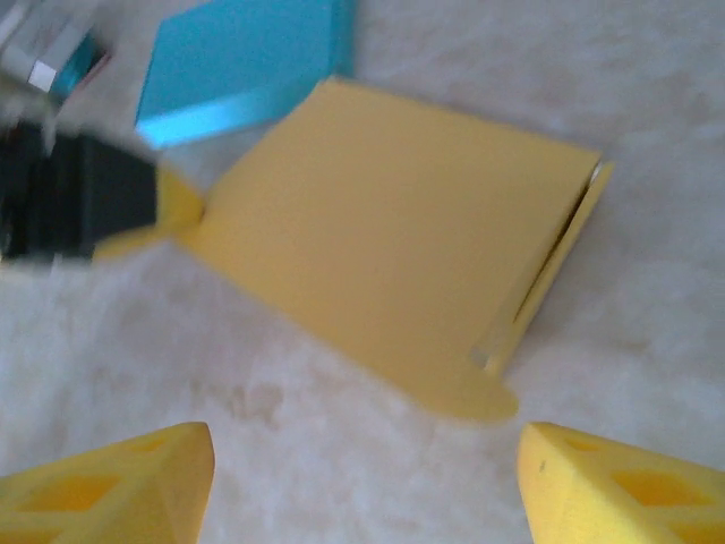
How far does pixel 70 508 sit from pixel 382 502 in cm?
19.7

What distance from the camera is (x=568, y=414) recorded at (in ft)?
0.728

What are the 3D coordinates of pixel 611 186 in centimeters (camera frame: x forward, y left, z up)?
(25.3, -14.2, 5.2)

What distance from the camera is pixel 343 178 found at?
254 mm

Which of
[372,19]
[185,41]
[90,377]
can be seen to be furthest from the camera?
[185,41]

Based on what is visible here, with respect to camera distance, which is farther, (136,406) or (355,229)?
(136,406)

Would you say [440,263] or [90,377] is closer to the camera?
[440,263]

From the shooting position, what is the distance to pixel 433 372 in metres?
0.184

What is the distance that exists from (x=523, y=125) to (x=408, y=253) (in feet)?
0.454

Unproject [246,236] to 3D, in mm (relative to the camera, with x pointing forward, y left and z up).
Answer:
(248, 65, 23)

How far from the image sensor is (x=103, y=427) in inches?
12.75

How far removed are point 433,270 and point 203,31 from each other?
1.122 feet

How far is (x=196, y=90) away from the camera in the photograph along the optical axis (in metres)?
0.374

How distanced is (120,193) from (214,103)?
0.565ft

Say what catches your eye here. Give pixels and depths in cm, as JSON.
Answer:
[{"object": "teal box", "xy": [244, 58], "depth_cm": 36.6}]

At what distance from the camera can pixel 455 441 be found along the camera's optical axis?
0.236 metres

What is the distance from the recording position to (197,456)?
3.38 inches

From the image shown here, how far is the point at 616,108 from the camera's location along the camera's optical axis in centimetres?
26.8
